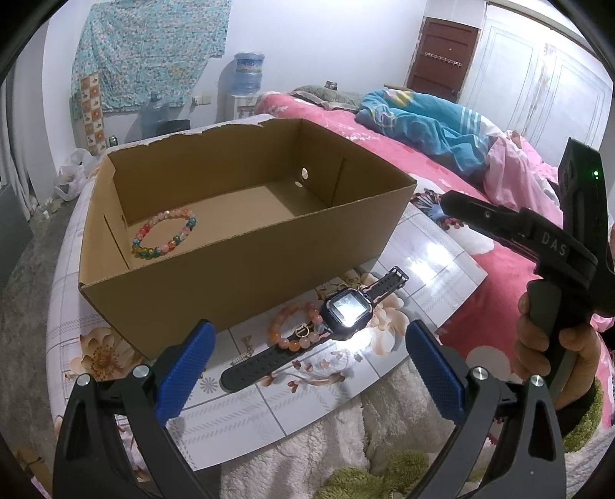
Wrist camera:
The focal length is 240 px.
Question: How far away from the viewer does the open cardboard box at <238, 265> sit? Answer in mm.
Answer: Its depth is about 147 millimeters.

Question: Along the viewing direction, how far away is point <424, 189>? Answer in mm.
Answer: Approximately 411 millimeters.

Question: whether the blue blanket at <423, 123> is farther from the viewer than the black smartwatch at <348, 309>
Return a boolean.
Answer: True

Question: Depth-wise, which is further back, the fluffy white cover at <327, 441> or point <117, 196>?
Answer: Point <117, 196> is more distant.

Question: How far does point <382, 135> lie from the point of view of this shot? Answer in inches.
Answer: 26.4 inches from the camera.

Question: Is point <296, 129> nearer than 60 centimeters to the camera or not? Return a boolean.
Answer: True

